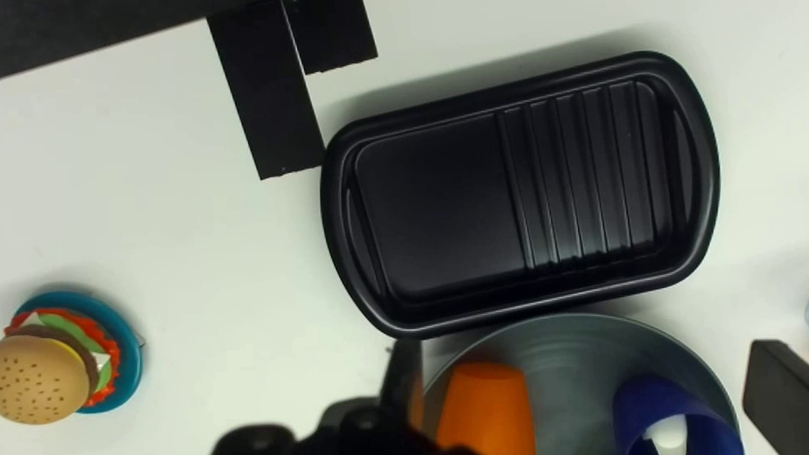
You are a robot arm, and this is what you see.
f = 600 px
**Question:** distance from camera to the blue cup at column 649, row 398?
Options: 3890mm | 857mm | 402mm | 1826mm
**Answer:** 402mm

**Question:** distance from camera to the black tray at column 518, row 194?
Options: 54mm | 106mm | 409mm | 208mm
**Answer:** 409mm

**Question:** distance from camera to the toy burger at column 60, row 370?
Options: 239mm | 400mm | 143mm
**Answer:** 400mm

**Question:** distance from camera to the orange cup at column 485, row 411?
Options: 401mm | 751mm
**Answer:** 401mm

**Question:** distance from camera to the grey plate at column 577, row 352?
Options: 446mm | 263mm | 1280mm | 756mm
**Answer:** 446mm

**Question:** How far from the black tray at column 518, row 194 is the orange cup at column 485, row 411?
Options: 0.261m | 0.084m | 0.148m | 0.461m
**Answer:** 0.148m

